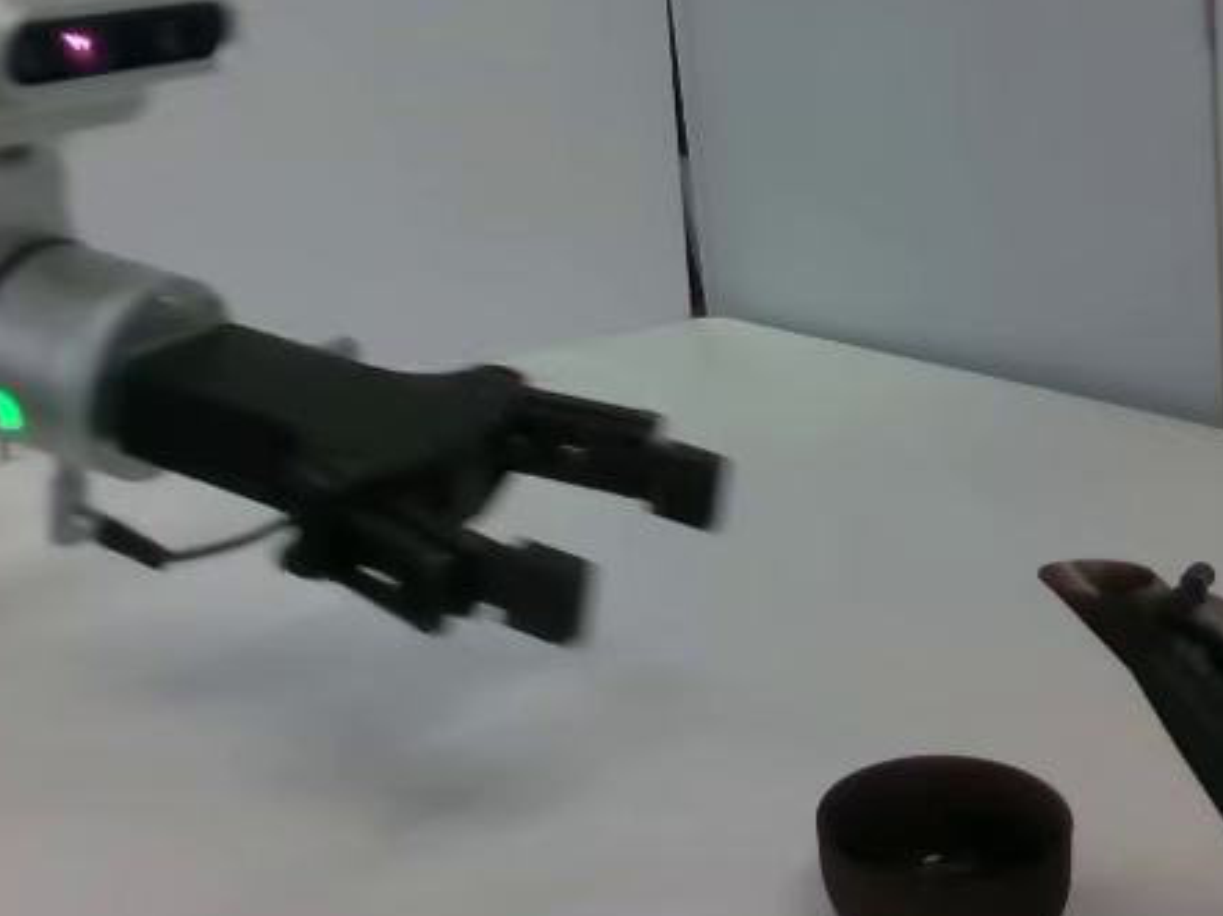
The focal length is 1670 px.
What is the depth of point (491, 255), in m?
0.926
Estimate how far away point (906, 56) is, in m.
0.802
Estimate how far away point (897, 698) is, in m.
0.471
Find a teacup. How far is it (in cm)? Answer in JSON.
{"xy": [944, 848], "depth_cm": 37.8}
